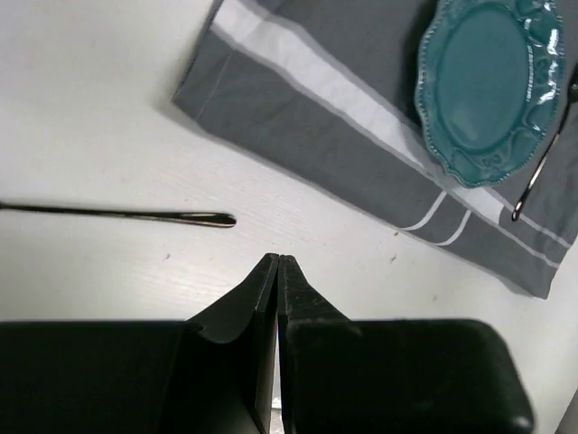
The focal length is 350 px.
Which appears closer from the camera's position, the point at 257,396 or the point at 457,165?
the point at 257,396

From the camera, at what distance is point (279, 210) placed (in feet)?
0.969

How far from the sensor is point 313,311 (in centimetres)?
8.5

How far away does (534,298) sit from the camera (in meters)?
0.501

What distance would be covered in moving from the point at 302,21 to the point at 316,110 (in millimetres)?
65

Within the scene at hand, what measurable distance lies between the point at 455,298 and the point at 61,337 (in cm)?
45.7

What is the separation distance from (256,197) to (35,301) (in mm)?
168

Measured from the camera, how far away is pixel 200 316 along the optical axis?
82mm

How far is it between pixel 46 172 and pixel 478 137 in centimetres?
37.8

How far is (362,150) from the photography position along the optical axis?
308mm

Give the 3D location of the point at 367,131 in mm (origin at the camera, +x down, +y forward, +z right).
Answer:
(-79, 307, 66)

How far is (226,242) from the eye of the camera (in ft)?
0.927

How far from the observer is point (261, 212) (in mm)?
289

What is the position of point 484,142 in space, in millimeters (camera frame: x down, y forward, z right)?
(-83, 367, 202)

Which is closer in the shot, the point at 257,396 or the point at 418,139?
the point at 257,396

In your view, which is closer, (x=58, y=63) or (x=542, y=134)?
(x=58, y=63)

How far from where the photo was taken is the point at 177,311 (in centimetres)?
28.0

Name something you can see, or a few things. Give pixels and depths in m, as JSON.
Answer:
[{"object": "fork", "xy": [117, 213], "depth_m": 0.244}]
